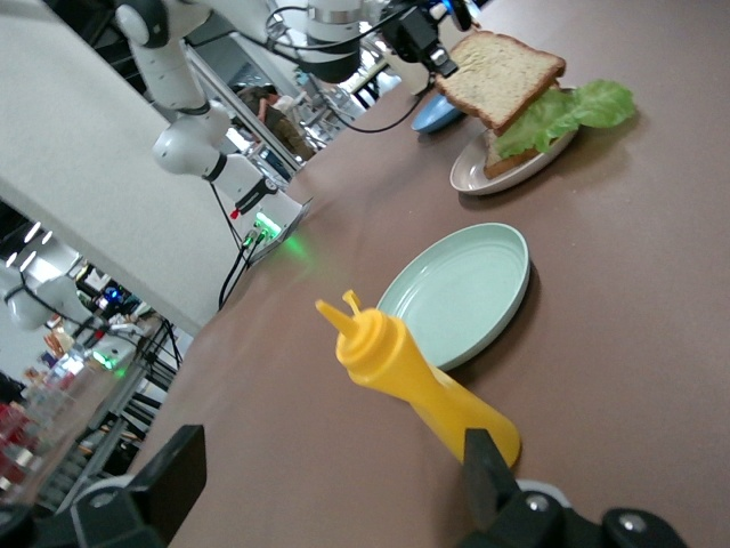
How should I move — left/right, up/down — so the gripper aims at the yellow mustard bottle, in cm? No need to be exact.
right: 2 cm, then up: 1 cm
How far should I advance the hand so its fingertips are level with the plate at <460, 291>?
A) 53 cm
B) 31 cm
B)
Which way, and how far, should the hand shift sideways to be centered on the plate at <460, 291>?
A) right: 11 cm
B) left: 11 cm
A)
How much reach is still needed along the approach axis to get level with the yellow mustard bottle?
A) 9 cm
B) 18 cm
A)
